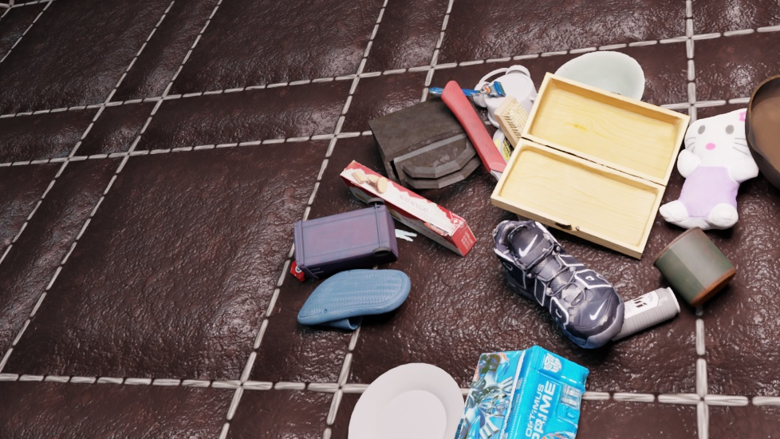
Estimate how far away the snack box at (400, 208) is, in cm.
125.7
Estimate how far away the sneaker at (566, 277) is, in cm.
102.9
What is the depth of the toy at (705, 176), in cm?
112.0
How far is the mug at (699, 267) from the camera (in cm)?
102.9
